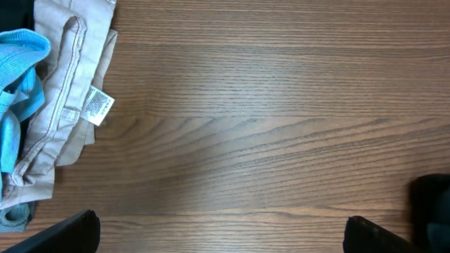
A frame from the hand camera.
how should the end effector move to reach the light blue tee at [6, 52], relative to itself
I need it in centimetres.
Your fingertips get to the light blue tee at [6, 52] if you move the hand 15.7 cm to the left, 4.3 cm up and 12.0 cm forward.
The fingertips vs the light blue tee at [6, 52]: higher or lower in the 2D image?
The fingertips are lower in the 2D image.
